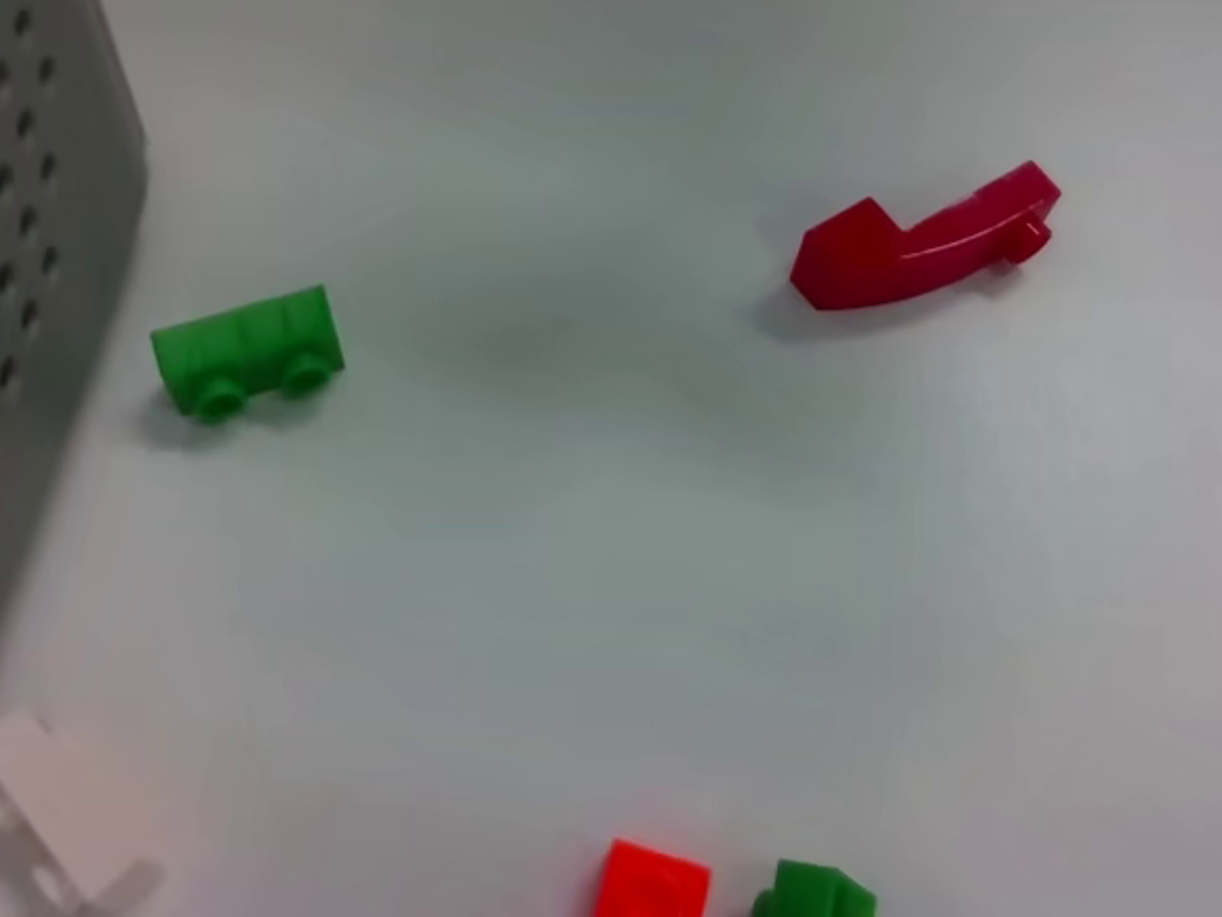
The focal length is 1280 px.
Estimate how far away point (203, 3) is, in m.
0.281
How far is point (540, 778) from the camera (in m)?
0.207
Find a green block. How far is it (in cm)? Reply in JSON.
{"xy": [249, 353], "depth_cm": 22.5}
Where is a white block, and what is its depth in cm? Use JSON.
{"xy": [53, 814], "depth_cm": 19.1}
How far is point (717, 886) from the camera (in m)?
0.199
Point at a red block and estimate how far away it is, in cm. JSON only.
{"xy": [921, 245], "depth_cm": 23.6}
